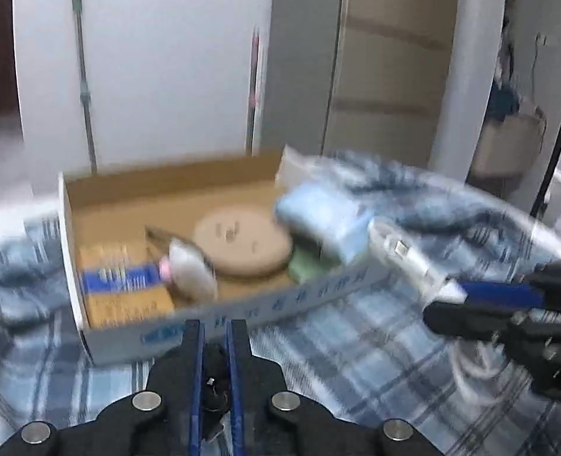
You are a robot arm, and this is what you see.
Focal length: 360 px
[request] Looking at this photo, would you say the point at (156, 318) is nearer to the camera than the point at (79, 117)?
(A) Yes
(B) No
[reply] (A)
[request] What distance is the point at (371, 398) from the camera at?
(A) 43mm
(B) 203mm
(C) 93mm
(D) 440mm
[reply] (B)
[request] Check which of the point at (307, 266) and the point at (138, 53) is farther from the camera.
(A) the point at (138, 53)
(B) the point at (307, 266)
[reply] (A)
